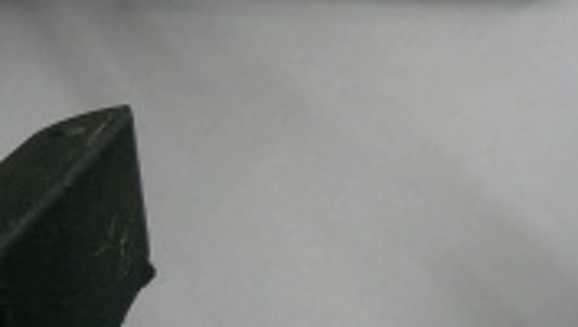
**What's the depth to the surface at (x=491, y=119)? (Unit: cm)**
19.3 cm

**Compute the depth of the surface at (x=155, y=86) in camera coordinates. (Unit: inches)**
9.8 in

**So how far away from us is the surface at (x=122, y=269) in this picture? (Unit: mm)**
101 mm

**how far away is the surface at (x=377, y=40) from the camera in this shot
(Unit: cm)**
22.5 cm

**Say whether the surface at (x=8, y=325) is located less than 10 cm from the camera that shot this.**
Yes

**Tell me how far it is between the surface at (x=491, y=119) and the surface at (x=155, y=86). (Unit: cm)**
11.7 cm

